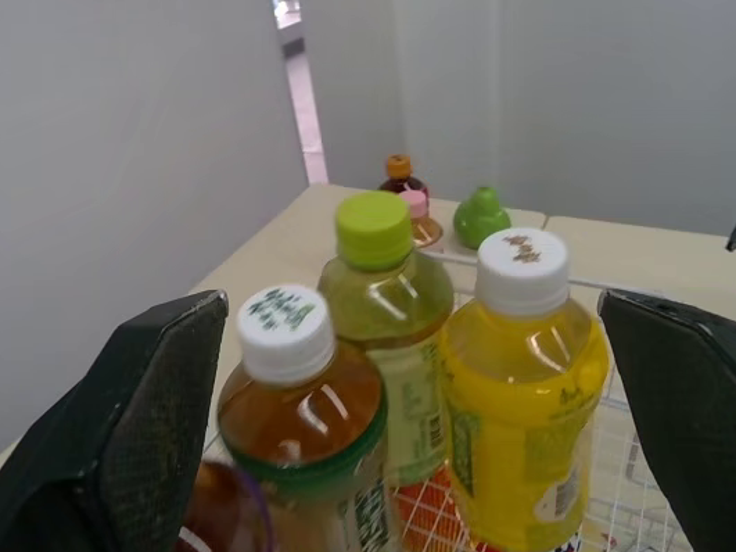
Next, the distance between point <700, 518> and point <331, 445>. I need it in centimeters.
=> Somewhere around 13.4 centimeters.
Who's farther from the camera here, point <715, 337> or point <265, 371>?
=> The farther one is point <265, 371>.
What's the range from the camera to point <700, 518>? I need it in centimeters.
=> Somewhere near 7.4 centimeters.
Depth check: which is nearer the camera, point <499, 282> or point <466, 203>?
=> That would be point <499, 282>.
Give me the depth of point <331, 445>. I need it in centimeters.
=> 19.2 centimeters or so.
